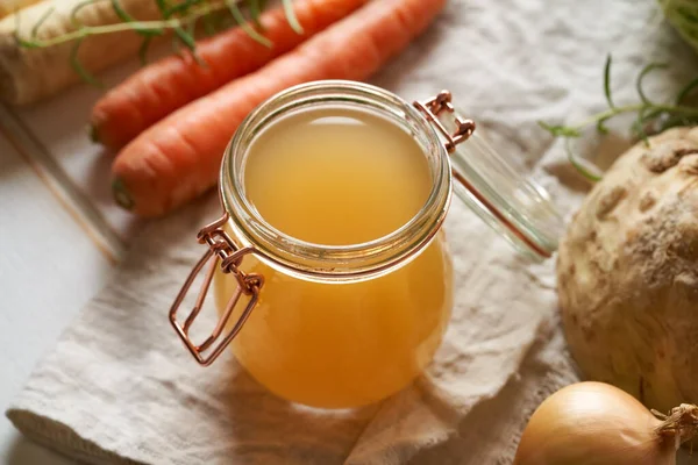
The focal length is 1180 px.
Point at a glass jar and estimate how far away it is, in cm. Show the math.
Pixel: (362, 283)
Edges: (201, 363), (494, 154)
Size in pixels = √((494 − 201)² + (363 − 154)²) = 360 px
Actual size ≈ 14.1 cm
Distance from the camera = focal length × actual size ÷ size in pixels = 1180 × 14.1 ÷ 360 = 46.2 cm
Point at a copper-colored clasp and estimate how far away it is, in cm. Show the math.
Pixel: (227, 265)
Edges: (203, 364), (227, 214)
Size in pixels = √((227 − 203)² + (364 − 214)²) = 152 px
Actual size ≈ 5.6 cm
Distance from the camera = focal length × actual size ÷ size in pixels = 1180 × 5.6 ÷ 152 = 43.5 cm
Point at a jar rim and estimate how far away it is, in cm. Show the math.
Pixel: (335, 255)
Edges: (219, 187), (451, 190)
Size in pixels = √((451 − 219)² + (190 − 187)²) = 232 px
Actual size ≈ 8.5 cm
Distance from the camera = focal length × actual size ÷ size in pixels = 1180 × 8.5 ÷ 232 = 43.2 cm
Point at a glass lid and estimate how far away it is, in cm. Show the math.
Pixel: (494, 184)
Edges: (427, 101), (552, 254)
Size in pixels = √((552 − 427)² + (254 − 101)²) = 198 px
Actual size ≈ 8.5 cm
Distance from the camera = focal length × actual size ÷ size in pixels = 1180 × 8.5 ÷ 198 = 50.7 cm
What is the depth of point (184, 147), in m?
0.579
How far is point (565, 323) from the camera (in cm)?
54.4
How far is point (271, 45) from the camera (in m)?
0.629
